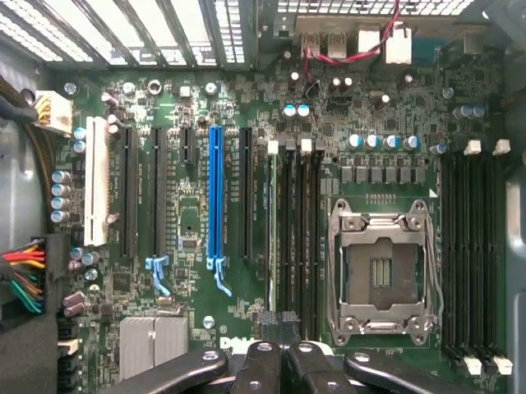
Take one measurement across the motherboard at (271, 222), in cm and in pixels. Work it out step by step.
Actual size: about 31.9 cm
Edges: (56, 223), (500, 222)
Apparent size = sqrt((500 - 56)^2 + (223 - 222)^2) = 444 px
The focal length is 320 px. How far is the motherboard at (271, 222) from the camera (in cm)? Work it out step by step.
Distance = focal length * actual size / apparent size = 320 * 31.9 / 444 = 23.0 cm
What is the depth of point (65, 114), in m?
0.222
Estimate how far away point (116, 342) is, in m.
0.228
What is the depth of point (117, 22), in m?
0.175
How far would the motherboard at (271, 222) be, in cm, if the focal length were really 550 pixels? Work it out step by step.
Distance = focal length * actual size / apparent size = 550 * 31.9 / 444 = 39.5 cm
